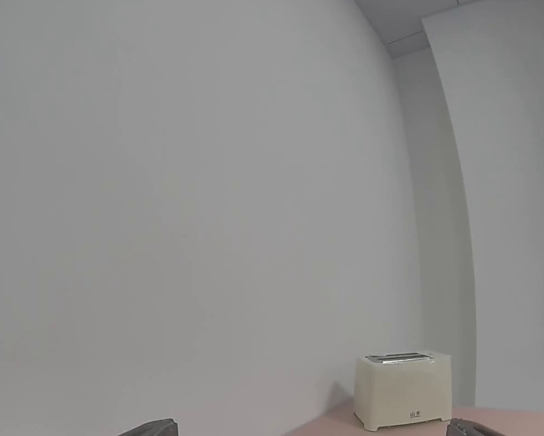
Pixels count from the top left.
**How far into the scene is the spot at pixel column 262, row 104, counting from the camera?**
It's roughly 0.708 meters from the lens.

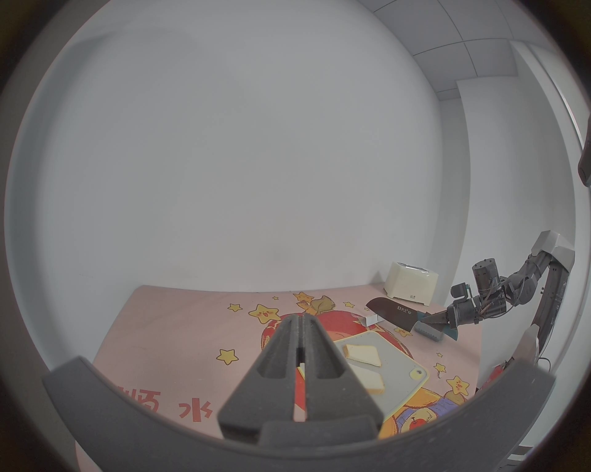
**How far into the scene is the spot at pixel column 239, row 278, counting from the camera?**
It's roughly 0.460 meters from the lens.

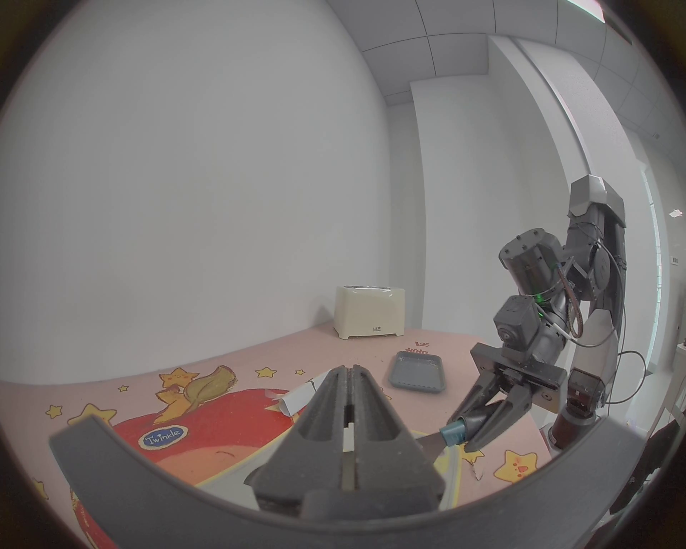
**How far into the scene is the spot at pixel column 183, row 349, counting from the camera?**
It's roughly 0.284 meters from the lens.

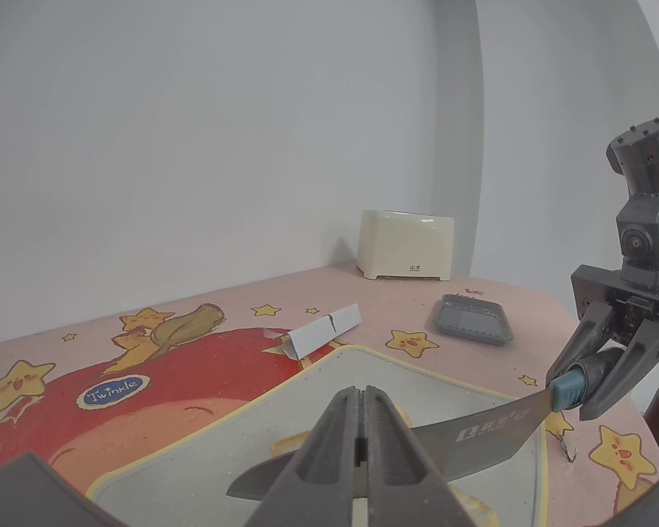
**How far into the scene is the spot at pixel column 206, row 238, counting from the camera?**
It's roughly 0.382 meters from the lens.

